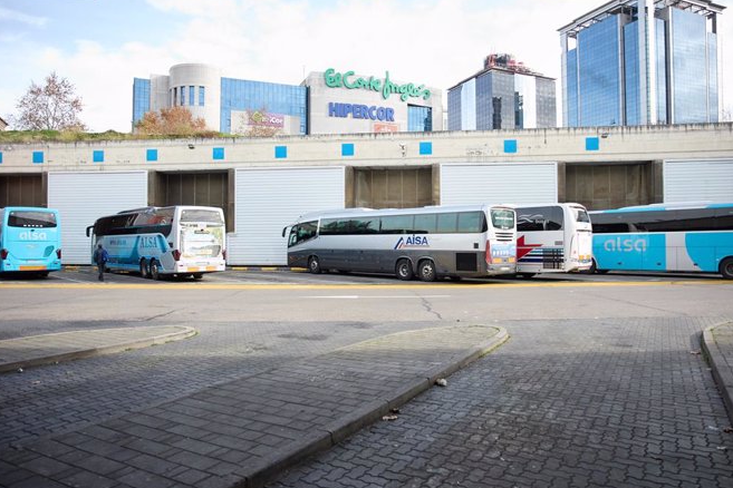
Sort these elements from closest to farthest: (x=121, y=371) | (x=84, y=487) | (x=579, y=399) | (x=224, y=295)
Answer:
(x=84, y=487) < (x=579, y=399) < (x=121, y=371) < (x=224, y=295)

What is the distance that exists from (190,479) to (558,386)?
12.5 feet

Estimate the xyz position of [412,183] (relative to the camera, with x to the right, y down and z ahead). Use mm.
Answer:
(2820, -3742, 33444)

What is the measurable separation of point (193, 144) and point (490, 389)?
30703 mm

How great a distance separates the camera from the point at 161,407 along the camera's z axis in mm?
4524

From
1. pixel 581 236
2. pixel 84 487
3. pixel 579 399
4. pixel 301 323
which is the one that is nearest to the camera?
pixel 84 487

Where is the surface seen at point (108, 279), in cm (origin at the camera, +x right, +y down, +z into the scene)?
(-1099, 150, 2331)

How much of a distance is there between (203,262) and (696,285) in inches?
724

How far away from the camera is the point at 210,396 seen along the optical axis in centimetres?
485

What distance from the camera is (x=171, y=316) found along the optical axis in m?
11.1

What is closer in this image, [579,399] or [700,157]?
[579,399]

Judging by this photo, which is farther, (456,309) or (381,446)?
(456,309)

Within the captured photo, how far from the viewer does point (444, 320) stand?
10.4 m

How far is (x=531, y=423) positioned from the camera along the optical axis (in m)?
4.39

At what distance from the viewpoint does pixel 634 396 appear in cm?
516

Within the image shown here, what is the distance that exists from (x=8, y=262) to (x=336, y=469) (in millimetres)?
24240

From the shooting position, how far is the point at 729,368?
5606 mm

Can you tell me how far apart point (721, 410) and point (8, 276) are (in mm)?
28795

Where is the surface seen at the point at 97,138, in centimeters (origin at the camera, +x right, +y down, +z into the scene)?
(-1762, -691, 3582)

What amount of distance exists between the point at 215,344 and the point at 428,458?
4.85 m

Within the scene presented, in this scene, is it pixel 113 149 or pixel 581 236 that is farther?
pixel 113 149

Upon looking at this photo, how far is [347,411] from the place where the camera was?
4.38 metres

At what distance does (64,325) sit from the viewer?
9.80 metres
